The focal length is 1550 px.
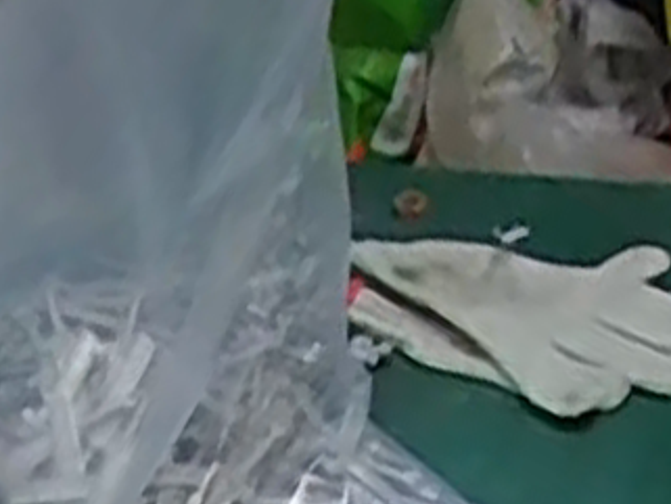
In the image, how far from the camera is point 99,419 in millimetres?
661

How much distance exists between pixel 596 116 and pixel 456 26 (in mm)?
253

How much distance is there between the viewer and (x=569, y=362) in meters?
0.759

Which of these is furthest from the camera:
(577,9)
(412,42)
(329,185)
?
(577,9)

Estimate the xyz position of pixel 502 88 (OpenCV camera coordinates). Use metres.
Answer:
(0.198, -0.194, 1.858)

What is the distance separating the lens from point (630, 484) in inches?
26.99

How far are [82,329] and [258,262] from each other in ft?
0.328

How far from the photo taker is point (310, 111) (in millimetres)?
602

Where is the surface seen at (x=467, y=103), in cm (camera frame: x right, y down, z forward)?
(16.0, -18.1, 190.1)

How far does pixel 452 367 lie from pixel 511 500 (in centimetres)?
11.6

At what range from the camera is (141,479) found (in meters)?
0.623

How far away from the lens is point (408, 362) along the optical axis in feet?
2.564

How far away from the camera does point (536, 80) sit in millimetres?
1856

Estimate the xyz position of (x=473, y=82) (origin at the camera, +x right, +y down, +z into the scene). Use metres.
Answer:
(0.166, -0.204, 1.884)

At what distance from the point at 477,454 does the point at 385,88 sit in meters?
1.355

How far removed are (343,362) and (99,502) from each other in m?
0.123

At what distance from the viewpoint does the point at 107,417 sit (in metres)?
0.661

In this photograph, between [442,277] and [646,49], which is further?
[646,49]

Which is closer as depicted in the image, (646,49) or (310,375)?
(310,375)

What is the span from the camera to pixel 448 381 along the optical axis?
765mm

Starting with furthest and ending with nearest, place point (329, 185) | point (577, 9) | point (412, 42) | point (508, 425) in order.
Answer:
1. point (577, 9)
2. point (412, 42)
3. point (508, 425)
4. point (329, 185)

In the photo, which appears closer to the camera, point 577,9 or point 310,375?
point 310,375

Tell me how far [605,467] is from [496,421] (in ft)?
0.196
